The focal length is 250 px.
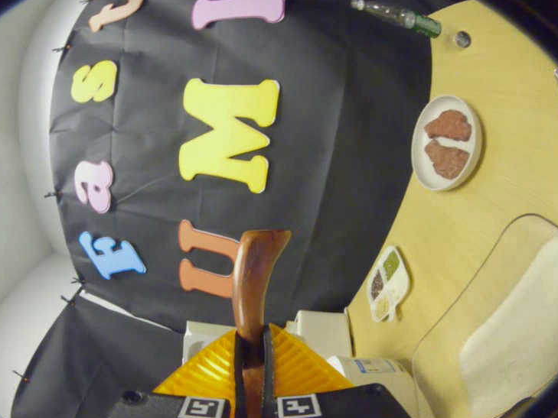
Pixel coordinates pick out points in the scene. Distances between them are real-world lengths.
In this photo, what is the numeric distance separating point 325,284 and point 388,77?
2.337ft

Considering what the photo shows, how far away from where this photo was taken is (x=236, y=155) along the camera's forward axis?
0.656 m

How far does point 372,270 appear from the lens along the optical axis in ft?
2.136

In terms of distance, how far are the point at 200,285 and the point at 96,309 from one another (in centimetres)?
64.0

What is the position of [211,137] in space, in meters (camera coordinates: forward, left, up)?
(0.647, 0.183, 0.231)

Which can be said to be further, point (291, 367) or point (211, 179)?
point (211, 179)

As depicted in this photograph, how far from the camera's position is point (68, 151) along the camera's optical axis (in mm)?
684

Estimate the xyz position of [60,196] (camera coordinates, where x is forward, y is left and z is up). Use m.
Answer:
(0.759, 0.952, 0.095)

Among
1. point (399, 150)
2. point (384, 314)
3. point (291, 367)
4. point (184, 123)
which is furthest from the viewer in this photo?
point (184, 123)

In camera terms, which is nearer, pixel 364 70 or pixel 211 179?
pixel 364 70

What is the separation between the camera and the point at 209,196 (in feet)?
2.332

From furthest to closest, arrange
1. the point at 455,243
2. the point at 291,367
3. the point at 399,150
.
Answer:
the point at 399,150 > the point at 455,243 > the point at 291,367

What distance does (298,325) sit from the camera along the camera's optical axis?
1.932 ft

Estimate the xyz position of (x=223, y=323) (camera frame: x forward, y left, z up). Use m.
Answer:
(0.839, 0.205, -0.505)

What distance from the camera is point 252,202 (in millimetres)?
696

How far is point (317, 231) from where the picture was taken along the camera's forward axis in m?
0.686

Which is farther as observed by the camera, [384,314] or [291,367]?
[384,314]

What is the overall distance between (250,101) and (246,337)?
627 mm

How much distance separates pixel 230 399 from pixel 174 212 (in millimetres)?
761

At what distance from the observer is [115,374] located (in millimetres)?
612

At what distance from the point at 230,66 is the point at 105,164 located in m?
0.571

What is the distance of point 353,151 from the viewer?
0.594m

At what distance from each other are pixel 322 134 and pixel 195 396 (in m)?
0.626
